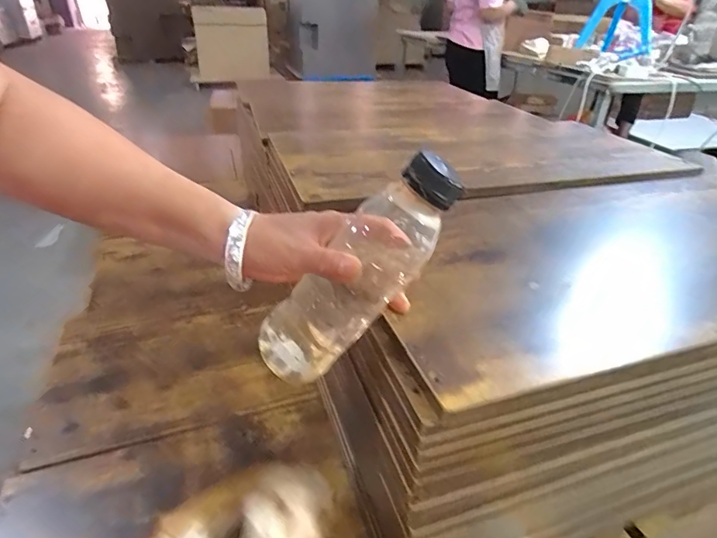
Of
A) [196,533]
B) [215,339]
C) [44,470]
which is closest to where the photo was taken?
[196,533]

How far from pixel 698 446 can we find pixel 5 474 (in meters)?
1.517

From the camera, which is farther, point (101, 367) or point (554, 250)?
point (101, 367)

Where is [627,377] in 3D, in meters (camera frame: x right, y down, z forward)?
(0.184, 0.074, 0.305)

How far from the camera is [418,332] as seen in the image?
0.318 m

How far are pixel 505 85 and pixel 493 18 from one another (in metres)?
0.376

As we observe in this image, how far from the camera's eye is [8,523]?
0.438 meters

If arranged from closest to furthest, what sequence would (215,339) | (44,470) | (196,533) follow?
(196,533)
(44,470)
(215,339)

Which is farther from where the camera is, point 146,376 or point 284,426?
point 146,376

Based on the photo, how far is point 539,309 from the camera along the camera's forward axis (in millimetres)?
347

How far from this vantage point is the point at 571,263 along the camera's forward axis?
411 millimetres

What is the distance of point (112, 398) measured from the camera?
1.900 ft

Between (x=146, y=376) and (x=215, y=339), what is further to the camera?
(x=215, y=339)

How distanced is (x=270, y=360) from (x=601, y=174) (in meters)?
0.510

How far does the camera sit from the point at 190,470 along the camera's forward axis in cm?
49.8

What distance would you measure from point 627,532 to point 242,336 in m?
0.529

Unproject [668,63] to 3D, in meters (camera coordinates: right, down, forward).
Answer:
(1.590, -1.054, 2.287)

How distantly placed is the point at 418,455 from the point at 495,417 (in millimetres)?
54

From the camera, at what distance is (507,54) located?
2578 mm

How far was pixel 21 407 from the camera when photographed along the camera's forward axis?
1.305 meters

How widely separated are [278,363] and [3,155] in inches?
9.59

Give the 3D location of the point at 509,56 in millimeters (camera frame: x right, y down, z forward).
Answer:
(868, -1220, 2562)

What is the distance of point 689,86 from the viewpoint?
1.918 meters
